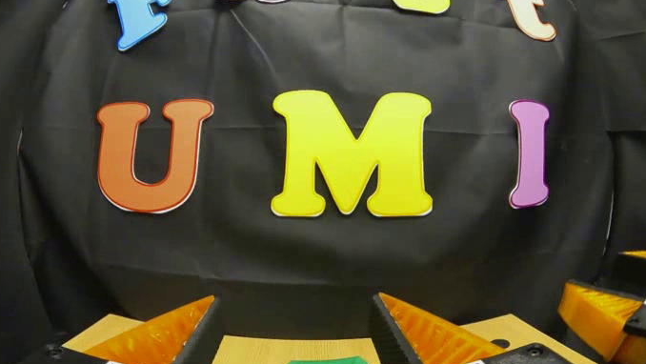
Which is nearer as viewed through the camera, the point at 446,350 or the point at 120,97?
the point at 446,350

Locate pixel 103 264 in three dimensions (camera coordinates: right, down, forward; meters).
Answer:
(-0.518, 0.228, 0.562)

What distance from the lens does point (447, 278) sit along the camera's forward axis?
619mm

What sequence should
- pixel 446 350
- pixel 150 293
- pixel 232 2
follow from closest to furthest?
pixel 446 350 < pixel 150 293 < pixel 232 2

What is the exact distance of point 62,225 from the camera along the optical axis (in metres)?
0.54

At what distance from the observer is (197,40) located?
2.079 ft

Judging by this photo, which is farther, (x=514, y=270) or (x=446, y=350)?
(x=514, y=270)

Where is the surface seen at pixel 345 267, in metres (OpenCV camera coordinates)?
(0.047, 0.196, 0.593)

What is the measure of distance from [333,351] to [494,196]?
1.724 feet

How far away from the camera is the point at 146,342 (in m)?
0.09

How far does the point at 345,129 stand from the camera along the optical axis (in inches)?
23.97

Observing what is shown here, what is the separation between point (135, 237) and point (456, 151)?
2.448 ft

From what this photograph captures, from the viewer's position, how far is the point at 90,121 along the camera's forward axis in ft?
1.94

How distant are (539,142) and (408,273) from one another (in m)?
0.50

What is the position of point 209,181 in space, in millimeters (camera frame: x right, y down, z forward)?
(-238, 0, 607)

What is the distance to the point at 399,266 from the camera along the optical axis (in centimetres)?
60.2

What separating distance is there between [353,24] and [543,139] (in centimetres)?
58.3

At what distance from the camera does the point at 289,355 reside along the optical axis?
21.04 inches

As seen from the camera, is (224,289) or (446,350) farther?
(224,289)

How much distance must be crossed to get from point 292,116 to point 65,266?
72.9cm

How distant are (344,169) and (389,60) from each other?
0.30 metres

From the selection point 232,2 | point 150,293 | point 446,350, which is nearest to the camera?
point 446,350

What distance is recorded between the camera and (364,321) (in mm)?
608
